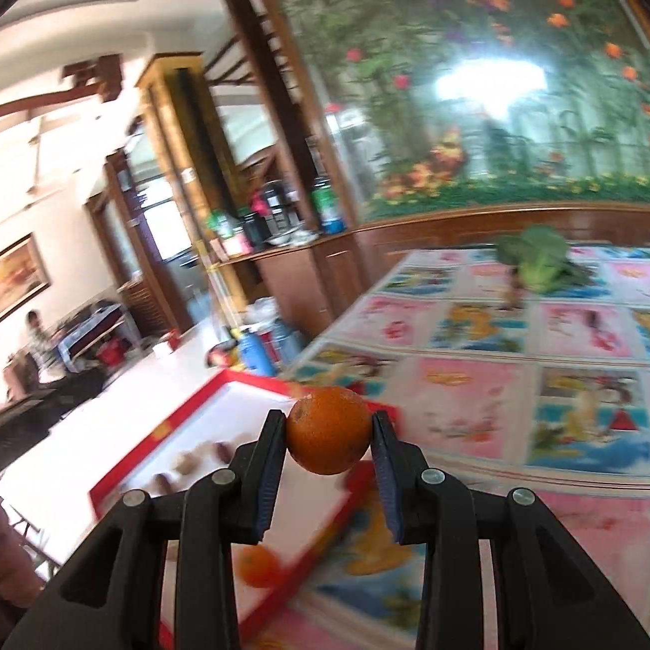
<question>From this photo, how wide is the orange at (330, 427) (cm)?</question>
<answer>3.1 centimeters.</answer>
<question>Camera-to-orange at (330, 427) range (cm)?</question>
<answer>10.2 centimeters.</answer>
